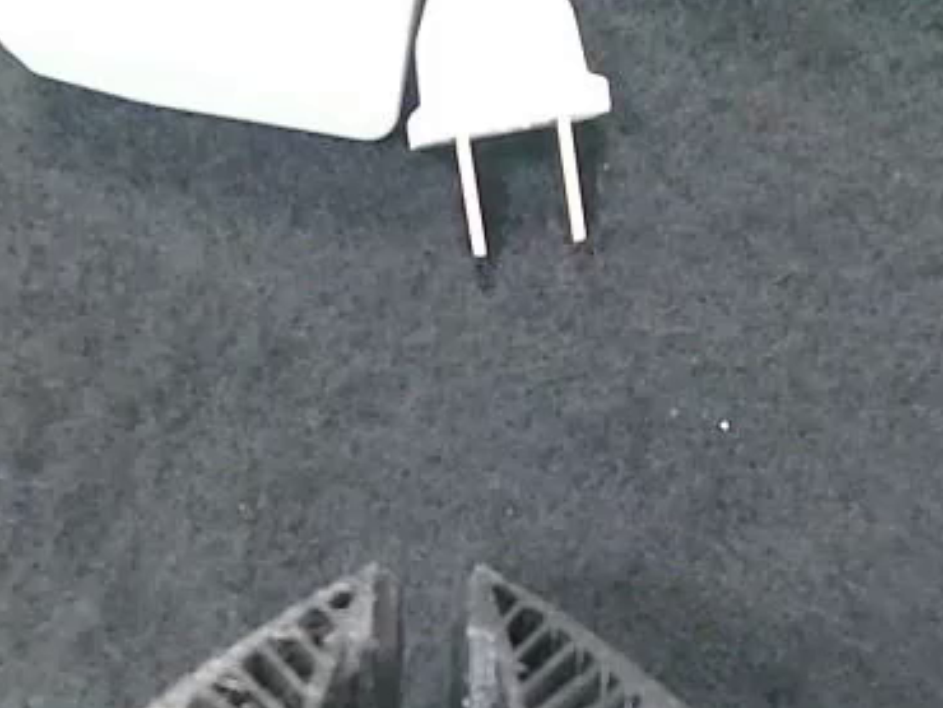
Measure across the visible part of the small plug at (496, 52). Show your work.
Actual span ≈ 2.0 cm
Edge pixels: (416, 45), (583, 60)
Span in the image = √((583 - 416)² + (60 - 45)²) = 168 px
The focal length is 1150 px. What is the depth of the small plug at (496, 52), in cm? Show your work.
Depth = focal length × actual span / span in the image = 1150 × 2.0 / 168 = 13.7 cm
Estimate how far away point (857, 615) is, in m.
0.14
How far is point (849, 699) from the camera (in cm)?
14.0
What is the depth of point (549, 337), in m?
0.15
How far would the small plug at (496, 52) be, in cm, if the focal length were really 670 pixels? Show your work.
Depth = focal length × actual span / span in the image = 670 × 2.0 / 168 = 8.0 cm
